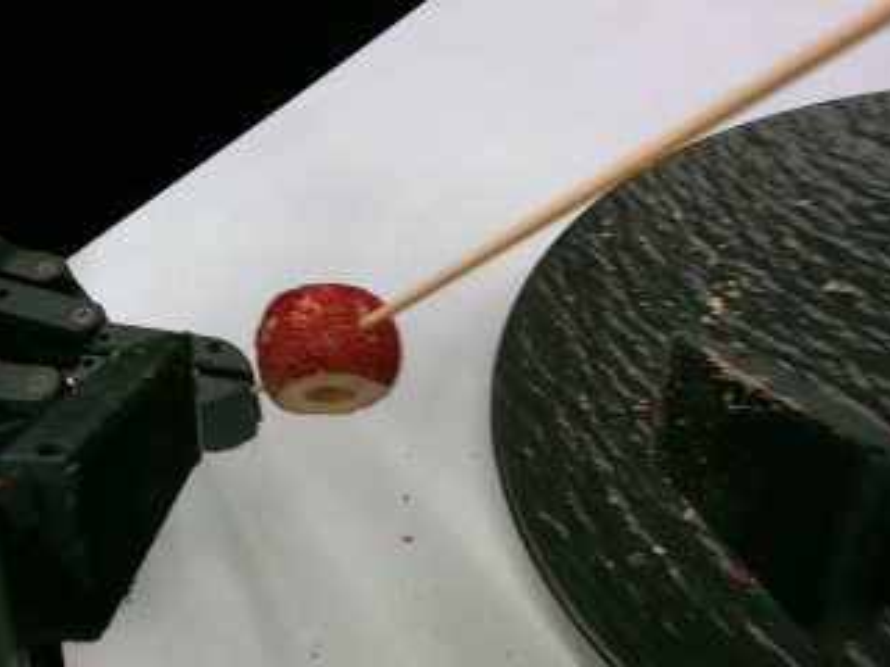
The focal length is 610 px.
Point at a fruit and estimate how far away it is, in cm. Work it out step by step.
Location: (329, 365)
Edge pixels: (257, 348), (399, 348)
Span in the image = 399 - 257 = 142 px
Actual span: about 3.2 cm
Depth = focal length * actual span / span in the image = 610 * 3.2 / 142 = 13.7 cm
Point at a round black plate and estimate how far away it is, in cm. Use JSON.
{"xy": [782, 243], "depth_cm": 19.0}
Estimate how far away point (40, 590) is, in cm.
6.3
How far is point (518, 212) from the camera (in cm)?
27.6
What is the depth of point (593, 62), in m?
0.33
